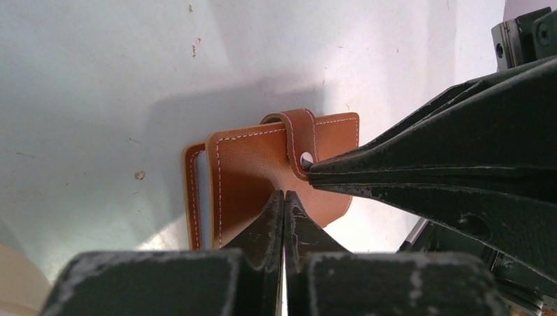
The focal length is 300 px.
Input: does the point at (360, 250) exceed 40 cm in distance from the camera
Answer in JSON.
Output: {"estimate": false}
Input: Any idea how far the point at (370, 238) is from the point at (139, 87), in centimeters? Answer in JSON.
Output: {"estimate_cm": 24.8}
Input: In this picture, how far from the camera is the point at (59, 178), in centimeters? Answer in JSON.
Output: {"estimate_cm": 10.6}
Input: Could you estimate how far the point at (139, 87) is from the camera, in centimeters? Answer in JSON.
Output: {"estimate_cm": 11.7}
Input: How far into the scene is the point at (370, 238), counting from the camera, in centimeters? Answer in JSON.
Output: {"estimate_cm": 29.0}
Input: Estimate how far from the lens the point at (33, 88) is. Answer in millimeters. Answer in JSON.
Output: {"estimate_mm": 96}
